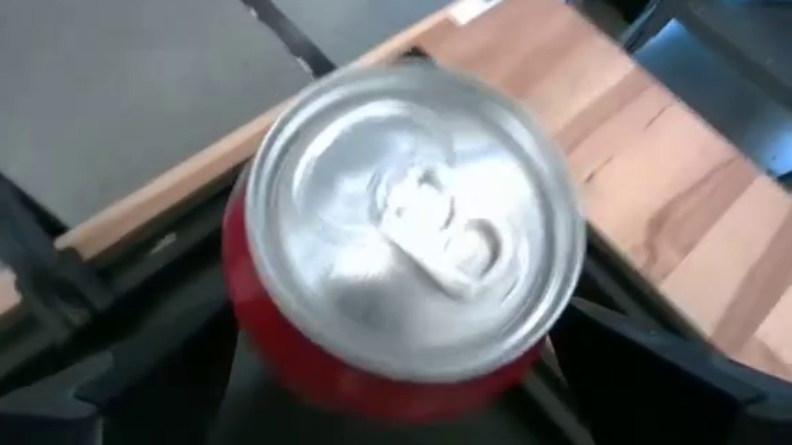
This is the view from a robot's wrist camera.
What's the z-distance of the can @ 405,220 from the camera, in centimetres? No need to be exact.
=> 7 cm
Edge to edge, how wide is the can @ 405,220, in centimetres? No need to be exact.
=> 5 cm
